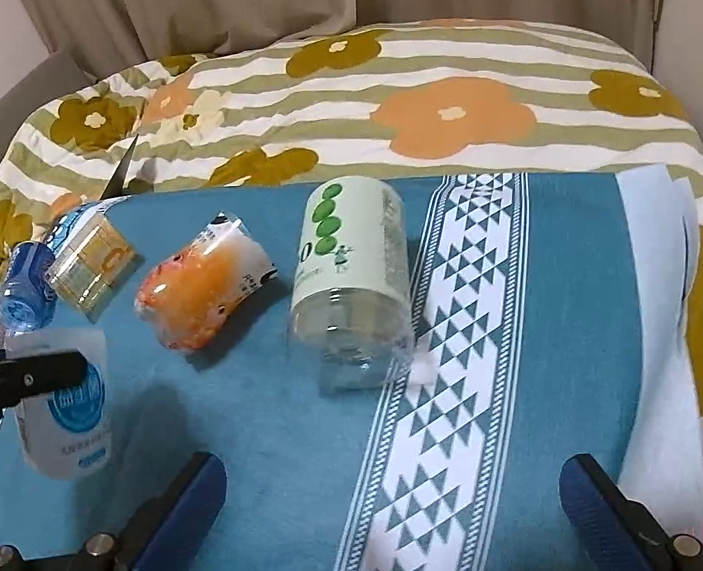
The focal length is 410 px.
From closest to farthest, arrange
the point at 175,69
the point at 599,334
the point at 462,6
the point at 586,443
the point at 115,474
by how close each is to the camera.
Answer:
the point at 586,443
the point at 599,334
the point at 115,474
the point at 462,6
the point at 175,69

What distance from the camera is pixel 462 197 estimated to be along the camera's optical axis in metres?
0.283

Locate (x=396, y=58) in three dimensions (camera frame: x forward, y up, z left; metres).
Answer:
(0.827, 0.528, -0.089)

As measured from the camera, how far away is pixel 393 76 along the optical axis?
0.786 m

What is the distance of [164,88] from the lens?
118.9 centimetres

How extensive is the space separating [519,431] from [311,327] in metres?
0.116

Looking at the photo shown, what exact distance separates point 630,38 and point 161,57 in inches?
65.16

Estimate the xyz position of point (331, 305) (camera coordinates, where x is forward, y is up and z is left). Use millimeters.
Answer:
(187, -9, 9)

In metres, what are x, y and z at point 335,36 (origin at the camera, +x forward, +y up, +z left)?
(0.992, 0.708, 0.060)

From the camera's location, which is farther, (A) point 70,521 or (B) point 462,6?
(B) point 462,6

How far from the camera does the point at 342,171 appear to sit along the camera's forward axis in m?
0.641

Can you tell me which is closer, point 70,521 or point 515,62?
point 70,521

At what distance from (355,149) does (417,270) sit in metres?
0.471

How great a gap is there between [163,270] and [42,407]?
11.0cm

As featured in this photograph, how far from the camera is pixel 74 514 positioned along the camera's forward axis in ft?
0.693

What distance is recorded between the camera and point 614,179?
0.864 ft

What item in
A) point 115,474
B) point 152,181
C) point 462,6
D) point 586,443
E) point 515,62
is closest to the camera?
point 586,443

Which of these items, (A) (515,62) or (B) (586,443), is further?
(A) (515,62)

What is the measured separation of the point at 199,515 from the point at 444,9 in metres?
1.382

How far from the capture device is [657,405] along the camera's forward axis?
0.413ft

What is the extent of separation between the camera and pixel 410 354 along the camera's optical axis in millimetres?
213

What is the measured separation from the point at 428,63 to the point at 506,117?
275 mm

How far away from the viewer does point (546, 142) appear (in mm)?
562
